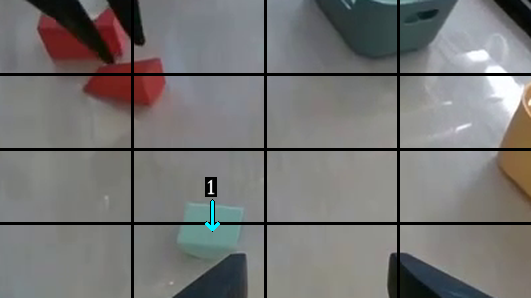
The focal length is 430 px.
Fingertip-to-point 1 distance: 167 mm.
